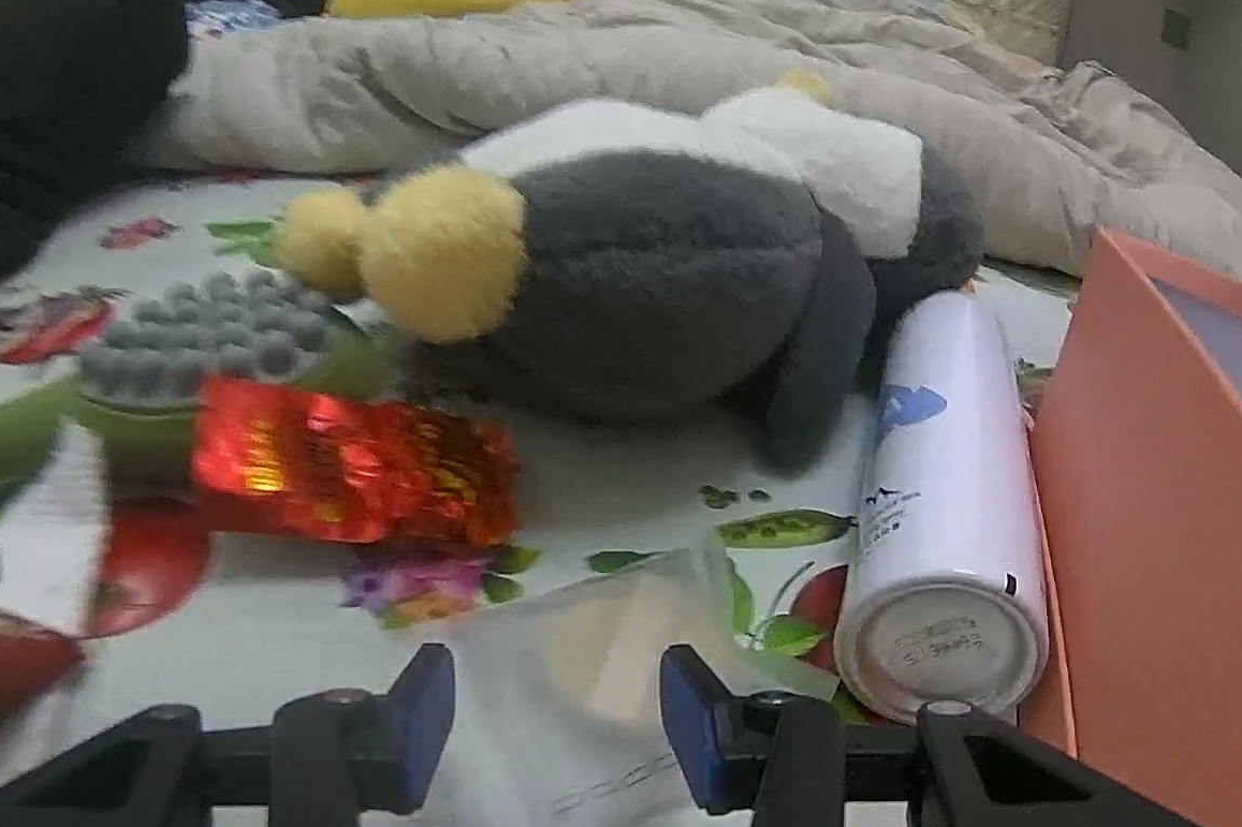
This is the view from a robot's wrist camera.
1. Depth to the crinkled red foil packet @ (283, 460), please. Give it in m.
0.235 meters.
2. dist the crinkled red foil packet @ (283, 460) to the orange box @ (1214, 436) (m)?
0.250 meters.
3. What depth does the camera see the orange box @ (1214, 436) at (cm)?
12.9 centimeters.
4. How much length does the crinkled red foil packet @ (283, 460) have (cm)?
10.1 centimeters.
